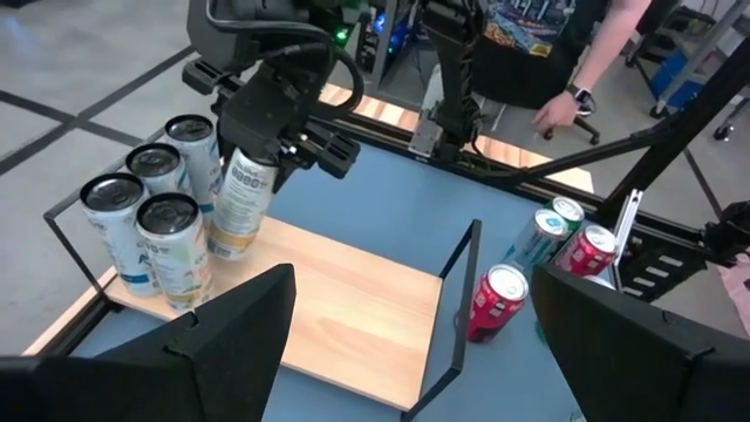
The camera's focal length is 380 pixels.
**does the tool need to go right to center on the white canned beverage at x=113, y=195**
no

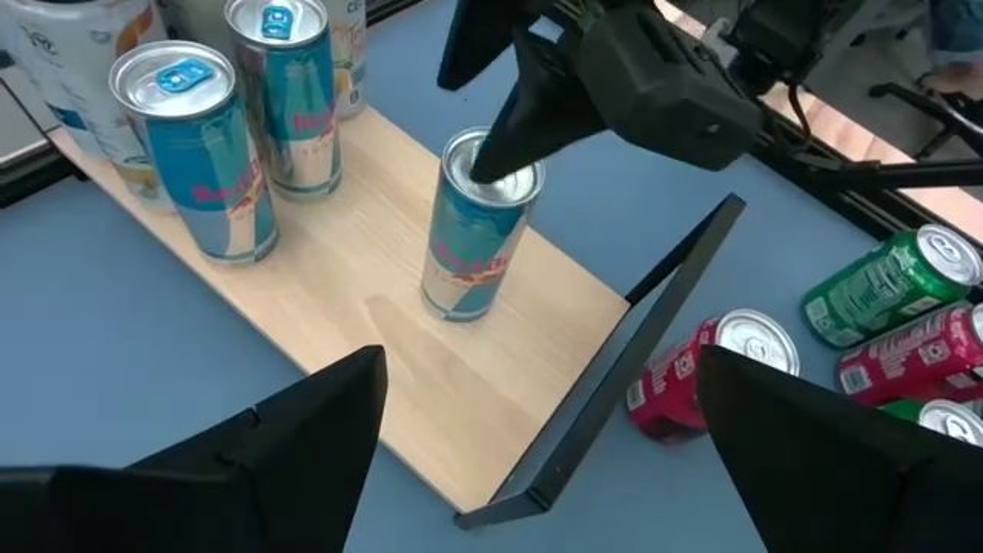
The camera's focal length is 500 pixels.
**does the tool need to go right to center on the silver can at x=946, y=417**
yes

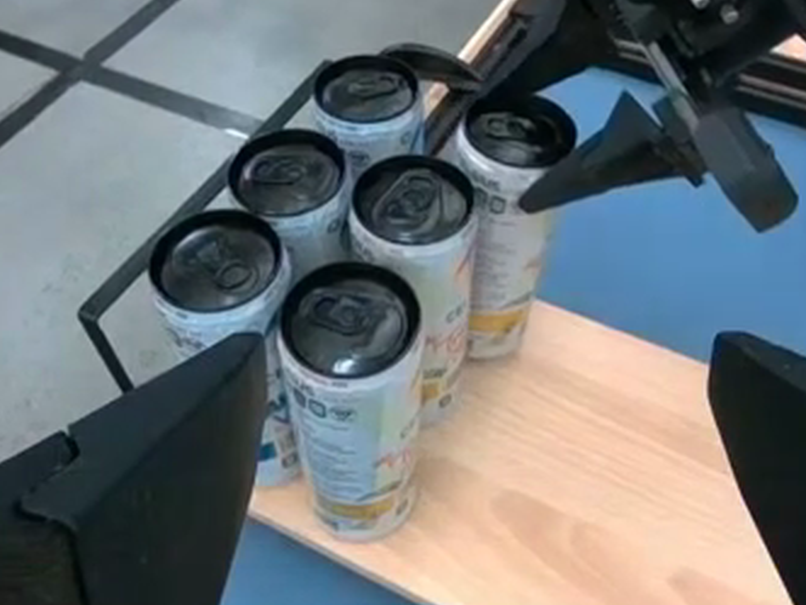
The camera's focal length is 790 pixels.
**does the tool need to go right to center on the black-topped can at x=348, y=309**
no

